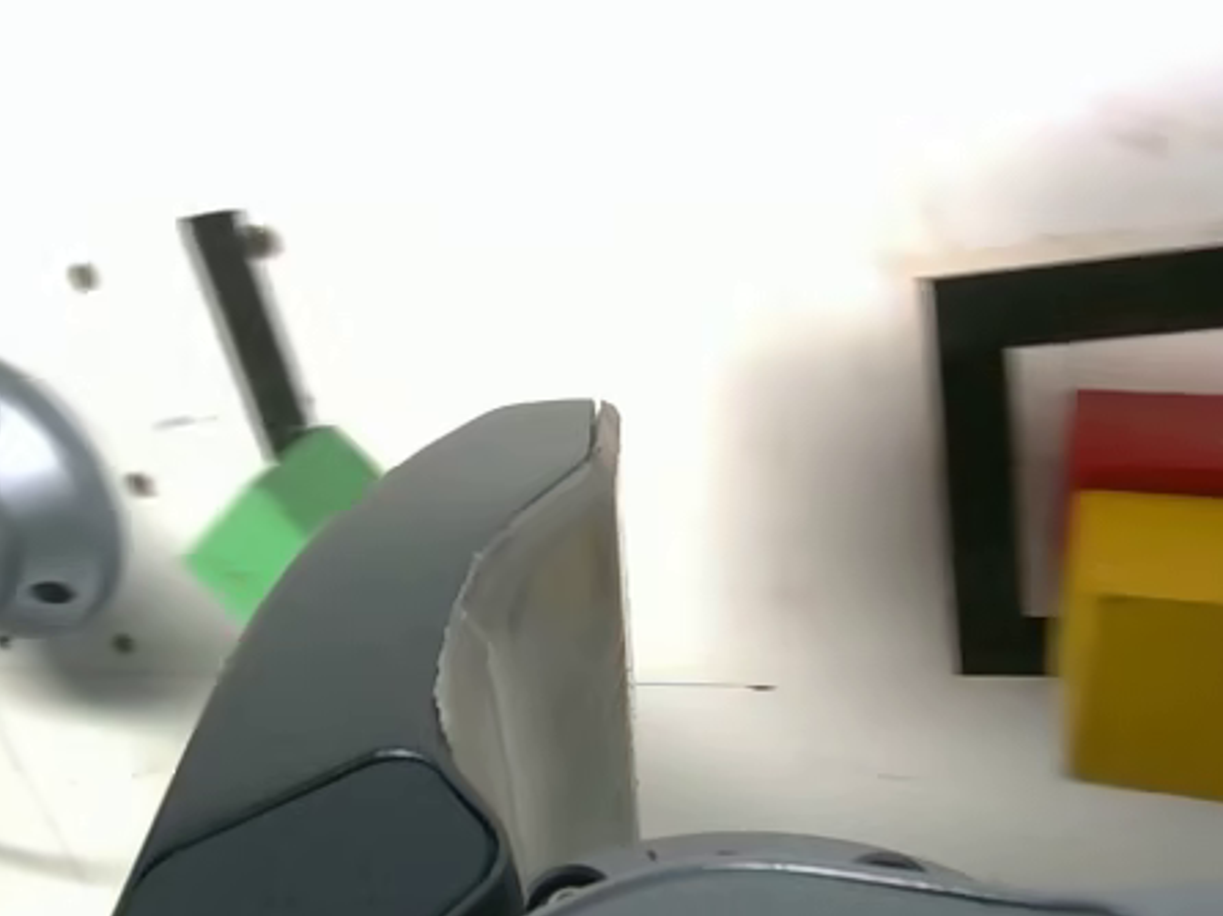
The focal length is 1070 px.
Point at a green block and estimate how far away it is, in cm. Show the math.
Position in the image: (319, 481)
Opposite edges: (211, 589), (351, 442)
Size in pixels = √((351 − 211)² + (589 − 442)²) = 203 px
Physical size ≈ 5.5 cm
Depth = focal length × physical size ÷ size in pixels = 1070 × 5.5 ÷ 203 = 29.0 cm
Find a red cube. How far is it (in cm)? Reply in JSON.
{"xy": [1172, 442], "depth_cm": 21.1}
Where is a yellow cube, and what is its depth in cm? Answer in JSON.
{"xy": [1213, 634], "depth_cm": 17.2}
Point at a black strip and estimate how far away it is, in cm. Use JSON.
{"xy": [239, 303], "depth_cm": 29.6}
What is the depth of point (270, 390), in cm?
30.7
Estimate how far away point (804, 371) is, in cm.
25.6
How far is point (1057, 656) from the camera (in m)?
0.27
